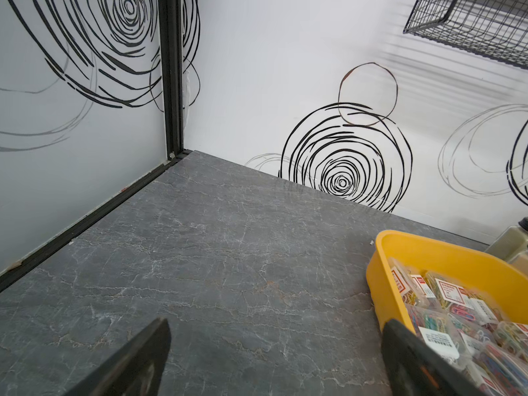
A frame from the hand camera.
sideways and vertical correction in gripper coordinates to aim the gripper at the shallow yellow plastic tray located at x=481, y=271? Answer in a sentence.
Go 33.1 centimetres to the right and 16.8 centimetres down.
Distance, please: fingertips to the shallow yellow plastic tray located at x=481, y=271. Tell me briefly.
Around 42.5 centimetres to the shallow yellow plastic tray.
